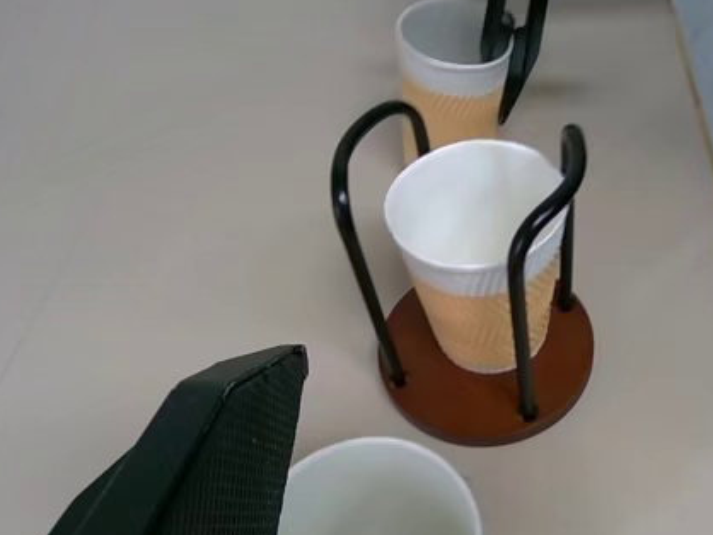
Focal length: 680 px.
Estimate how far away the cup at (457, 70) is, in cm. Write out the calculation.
Actual size ≈ 5.5 cm
Edges: (400, 77), (507, 65)
Size in pixels = √((507 − 400)² + (77 − 65)²) = 108 px
Distance from the camera = focal length × actual size ÷ size in pixels = 680 × 5.5 ÷ 108 = 34.6 cm
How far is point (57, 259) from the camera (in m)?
0.41
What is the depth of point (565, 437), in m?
0.30
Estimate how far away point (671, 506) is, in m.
0.28
